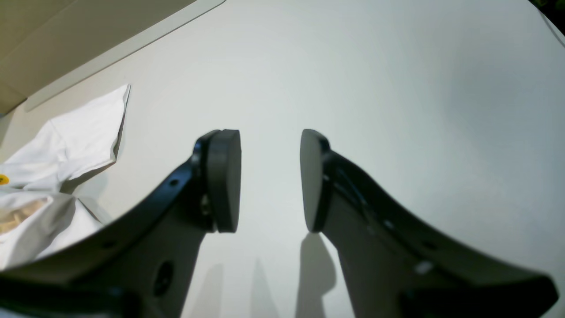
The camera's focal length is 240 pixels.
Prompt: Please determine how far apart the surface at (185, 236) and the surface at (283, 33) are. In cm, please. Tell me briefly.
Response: Approximately 33.9cm.

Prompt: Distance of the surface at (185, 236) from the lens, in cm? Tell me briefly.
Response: It's 8.0cm away.

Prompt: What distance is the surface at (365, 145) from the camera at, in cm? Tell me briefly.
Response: 23.0cm.

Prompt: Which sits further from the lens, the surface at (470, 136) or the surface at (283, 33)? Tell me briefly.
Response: The surface at (283, 33), by depth.

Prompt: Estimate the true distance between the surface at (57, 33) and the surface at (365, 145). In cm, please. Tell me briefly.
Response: 60.2cm

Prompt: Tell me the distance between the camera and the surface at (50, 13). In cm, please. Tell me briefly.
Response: Approximately 43.1cm.

